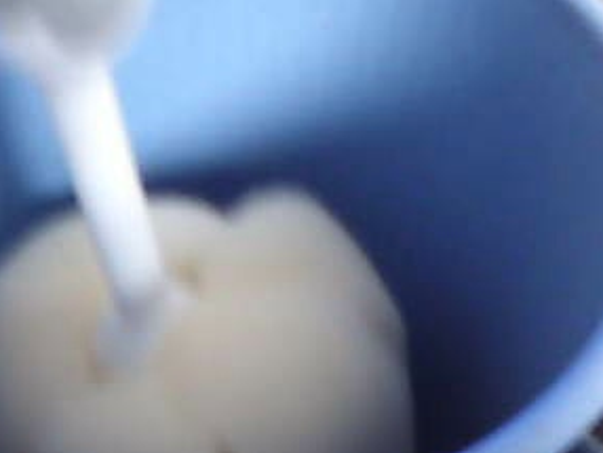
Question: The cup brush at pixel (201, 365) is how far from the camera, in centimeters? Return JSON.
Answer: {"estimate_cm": 10.2}

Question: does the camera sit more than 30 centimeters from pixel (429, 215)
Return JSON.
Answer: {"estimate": false}

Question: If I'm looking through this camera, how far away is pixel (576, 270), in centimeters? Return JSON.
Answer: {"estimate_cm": 8.9}

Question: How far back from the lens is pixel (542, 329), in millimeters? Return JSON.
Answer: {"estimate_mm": 96}

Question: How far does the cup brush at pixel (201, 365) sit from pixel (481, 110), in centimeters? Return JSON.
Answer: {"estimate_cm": 4.0}

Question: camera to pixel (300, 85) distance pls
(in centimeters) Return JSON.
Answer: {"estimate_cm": 11.6}

